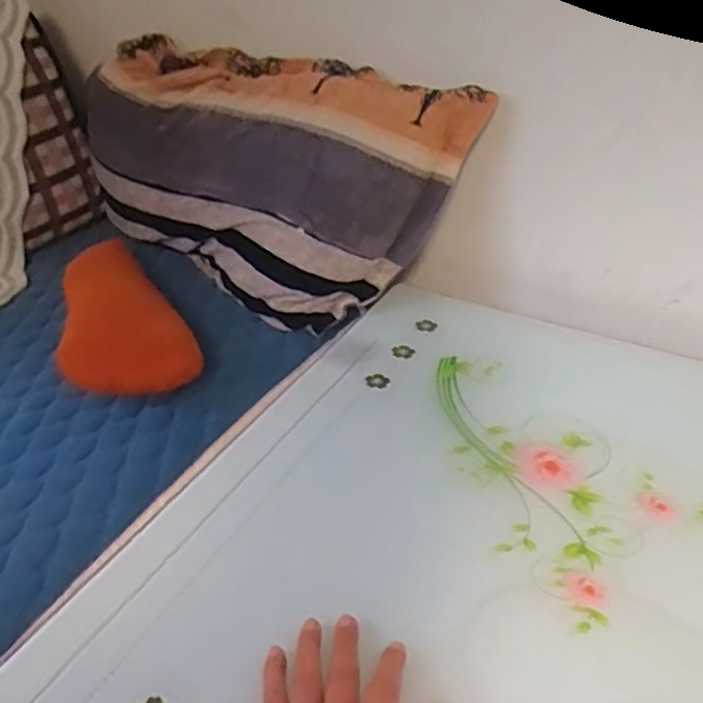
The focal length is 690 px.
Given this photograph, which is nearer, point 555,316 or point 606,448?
point 606,448

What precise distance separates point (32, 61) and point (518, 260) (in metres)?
0.735

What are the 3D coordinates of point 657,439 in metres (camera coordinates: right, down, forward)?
(0.299, 0.086, 0.676)

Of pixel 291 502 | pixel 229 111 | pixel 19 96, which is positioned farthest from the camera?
pixel 19 96

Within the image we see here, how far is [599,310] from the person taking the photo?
0.853 metres

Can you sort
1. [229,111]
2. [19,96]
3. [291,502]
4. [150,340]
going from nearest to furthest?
[291,502], [150,340], [229,111], [19,96]

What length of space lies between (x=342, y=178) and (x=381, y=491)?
1.218 ft

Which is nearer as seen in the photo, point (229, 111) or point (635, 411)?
point (635, 411)

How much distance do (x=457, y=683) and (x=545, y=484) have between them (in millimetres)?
216

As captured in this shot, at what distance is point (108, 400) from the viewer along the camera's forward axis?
0.778 metres

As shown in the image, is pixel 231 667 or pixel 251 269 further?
pixel 251 269

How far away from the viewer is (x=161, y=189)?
3.142 feet

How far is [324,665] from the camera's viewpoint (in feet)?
1.605

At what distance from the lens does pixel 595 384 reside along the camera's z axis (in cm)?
74.3

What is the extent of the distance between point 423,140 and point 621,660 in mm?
559

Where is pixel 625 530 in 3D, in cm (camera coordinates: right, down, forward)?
(23.4, 15.4, 59.1)

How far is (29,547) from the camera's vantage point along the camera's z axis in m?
0.623

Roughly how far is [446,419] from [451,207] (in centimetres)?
33.8

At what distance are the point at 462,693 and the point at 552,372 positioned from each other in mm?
383

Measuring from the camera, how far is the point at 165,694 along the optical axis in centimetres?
49.0

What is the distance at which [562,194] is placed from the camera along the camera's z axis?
85.2 cm

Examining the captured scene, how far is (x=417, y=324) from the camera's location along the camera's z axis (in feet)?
2.793

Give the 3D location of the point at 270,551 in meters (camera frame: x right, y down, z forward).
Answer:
(-0.068, 0.168, 0.580)
